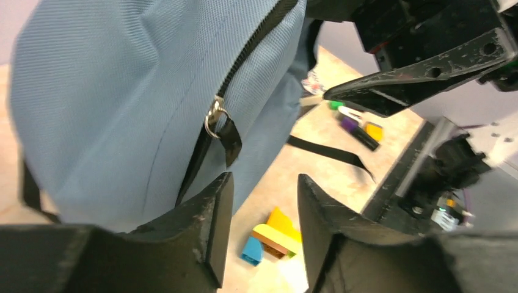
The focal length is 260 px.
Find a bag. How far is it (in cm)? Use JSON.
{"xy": [124, 64], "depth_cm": 15.0}
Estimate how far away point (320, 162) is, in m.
0.575
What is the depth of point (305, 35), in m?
0.310
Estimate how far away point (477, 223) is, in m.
0.576
